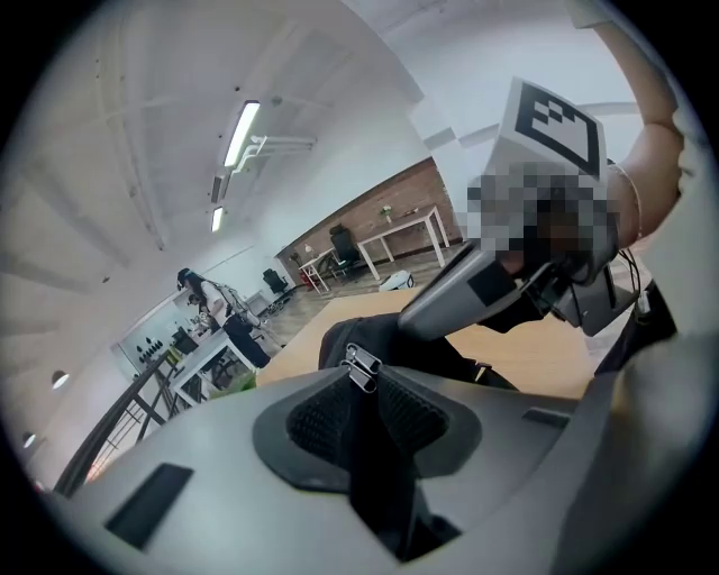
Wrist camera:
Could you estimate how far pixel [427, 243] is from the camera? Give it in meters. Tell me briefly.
The z-distance from the camera to pixel [427, 243] is 2.85 m.
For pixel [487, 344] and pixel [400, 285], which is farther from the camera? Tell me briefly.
Comparing how far pixel [487, 344] and pixel [400, 285] are from the camera, the farther is pixel [400, 285].
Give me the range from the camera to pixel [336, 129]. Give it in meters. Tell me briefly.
Along the camera's viewing axis, pixel [336, 129] is 2.29 m out.
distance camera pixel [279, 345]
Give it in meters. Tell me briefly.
Pixel [279, 345] lies at roughly 2.54 m from the camera.
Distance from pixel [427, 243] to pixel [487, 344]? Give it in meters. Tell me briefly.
The vector from pixel [487, 344] to pixel [427, 243] has a length of 2.93 m.
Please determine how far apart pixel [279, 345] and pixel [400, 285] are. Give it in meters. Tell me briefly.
Measured point to point, pixel [279, 345] and pixel [400, 285] are 2.14 m apart.
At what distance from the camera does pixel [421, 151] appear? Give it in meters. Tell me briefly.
Pixel [421, 151] appears at a camera distance of 1.98 m.
